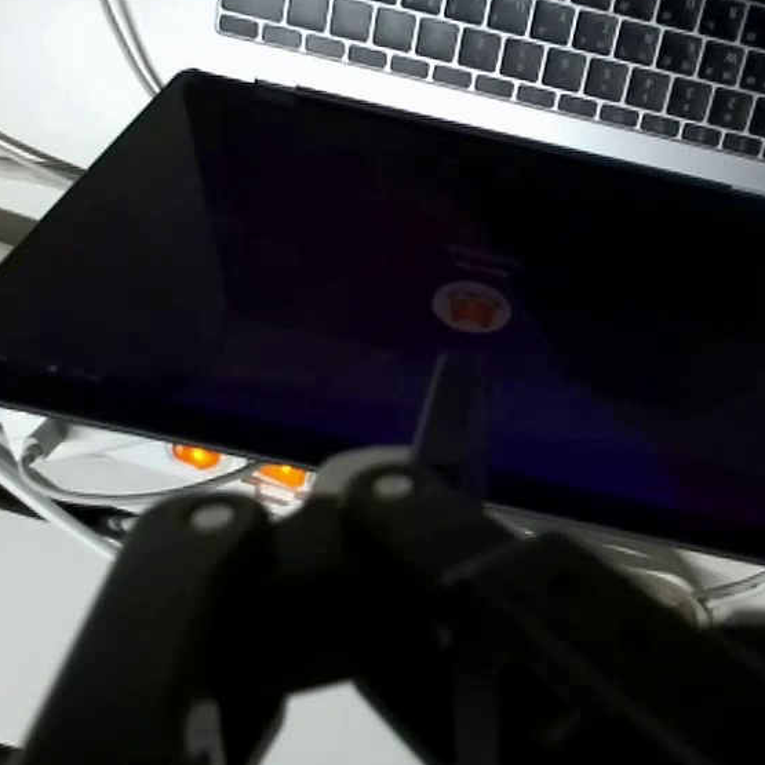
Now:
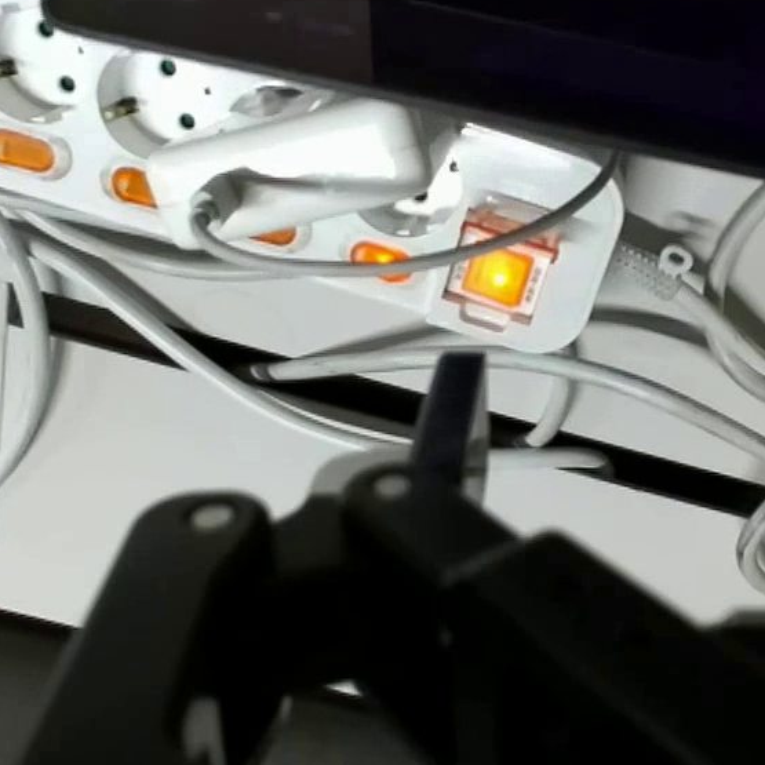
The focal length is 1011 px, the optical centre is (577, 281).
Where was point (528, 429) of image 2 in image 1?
hidden
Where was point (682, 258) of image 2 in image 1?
hidden
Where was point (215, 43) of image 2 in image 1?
[12, 394]
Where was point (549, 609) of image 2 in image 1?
on the gripper
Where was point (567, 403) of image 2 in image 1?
hidden
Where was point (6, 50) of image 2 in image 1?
out of view
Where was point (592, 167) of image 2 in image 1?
hidden
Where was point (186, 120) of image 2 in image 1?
hidden
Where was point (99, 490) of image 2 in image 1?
out of view
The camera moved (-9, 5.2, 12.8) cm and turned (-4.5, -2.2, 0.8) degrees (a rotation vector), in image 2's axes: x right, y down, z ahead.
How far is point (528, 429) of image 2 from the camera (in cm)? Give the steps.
Same point in image 1: hidden, so can't triangulate
Depth ≈ 43.7 cm
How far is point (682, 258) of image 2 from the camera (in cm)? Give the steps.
Same point in image 1: hidden, so can't triangulate
Depth ≈ 38.5 cm
